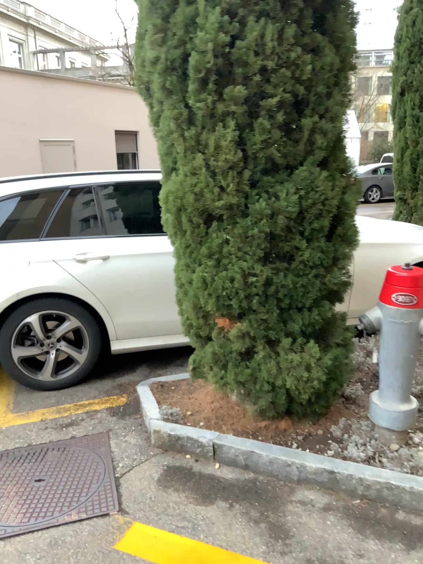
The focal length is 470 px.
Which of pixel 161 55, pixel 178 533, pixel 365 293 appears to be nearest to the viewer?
pixel 178 533

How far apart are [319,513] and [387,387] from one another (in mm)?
679

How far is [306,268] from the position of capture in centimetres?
220

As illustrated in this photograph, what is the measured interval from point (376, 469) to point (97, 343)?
1.98m

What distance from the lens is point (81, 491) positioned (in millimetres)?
2131

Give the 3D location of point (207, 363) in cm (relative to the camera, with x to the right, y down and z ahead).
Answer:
(-2, 45, 242)

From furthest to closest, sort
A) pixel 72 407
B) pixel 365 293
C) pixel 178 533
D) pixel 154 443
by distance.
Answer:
pixel 365 293 > pixel 72 407 > pixel 154 443 > pixel 178 533

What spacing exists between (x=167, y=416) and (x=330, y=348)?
97cm

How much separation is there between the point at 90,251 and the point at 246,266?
1.43 meters

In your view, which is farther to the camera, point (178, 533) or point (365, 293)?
point (365, 293)

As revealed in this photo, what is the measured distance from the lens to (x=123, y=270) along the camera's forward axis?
3180 mm

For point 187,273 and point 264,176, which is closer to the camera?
point 264,176

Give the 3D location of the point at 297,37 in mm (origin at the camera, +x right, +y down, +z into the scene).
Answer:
(350, -961, 1899)

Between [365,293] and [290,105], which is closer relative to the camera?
[290,105]

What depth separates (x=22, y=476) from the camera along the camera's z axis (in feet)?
7.46

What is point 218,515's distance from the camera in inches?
76.2

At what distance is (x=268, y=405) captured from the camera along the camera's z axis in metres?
2.43

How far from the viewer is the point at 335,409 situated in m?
2.73

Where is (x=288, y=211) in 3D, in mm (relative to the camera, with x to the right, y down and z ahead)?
(343, -282, 2068)

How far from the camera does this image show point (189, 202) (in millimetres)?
2104

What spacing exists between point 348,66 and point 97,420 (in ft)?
7.49

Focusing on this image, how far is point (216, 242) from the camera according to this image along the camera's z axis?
6.88 ft

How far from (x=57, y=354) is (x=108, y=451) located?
1.00m
